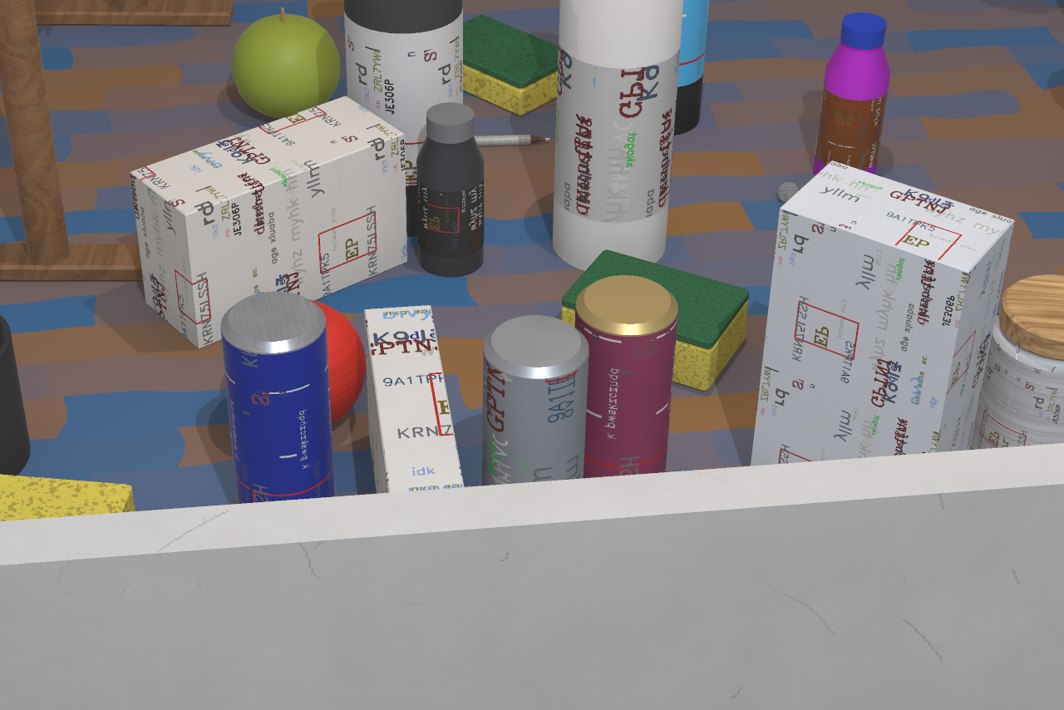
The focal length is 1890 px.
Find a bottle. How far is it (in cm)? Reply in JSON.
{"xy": [450, 194], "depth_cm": 119.1}
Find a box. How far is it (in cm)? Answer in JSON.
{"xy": [271, 214], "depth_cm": 114.4}
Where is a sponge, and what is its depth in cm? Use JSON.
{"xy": [508, 66], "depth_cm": 140.7}
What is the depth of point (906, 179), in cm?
134.1
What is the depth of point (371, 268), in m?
1.22
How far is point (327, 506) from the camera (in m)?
0.58
